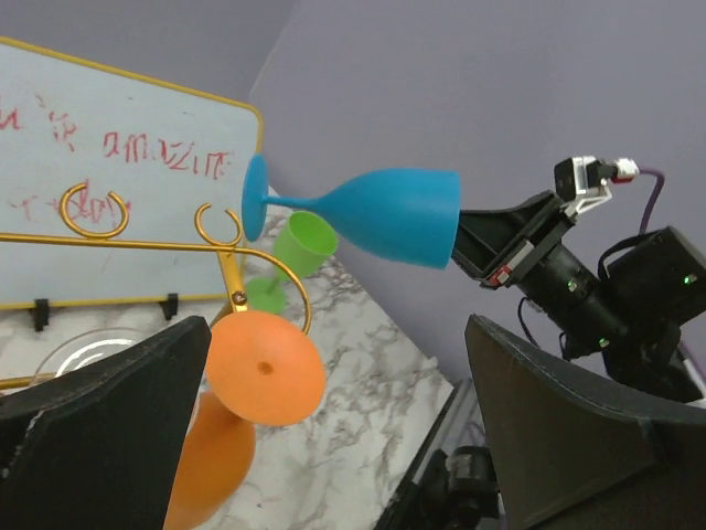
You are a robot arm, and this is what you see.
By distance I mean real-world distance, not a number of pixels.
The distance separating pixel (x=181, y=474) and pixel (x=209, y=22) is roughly 26.6 inches.
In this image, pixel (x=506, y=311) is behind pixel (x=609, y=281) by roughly 17.1 inches.
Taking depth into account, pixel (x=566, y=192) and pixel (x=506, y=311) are 17.5 inches apart.
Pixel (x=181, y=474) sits 10.8 inches from the camera.
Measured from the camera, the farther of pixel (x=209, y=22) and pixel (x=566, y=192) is pixel (x=209, y=22).
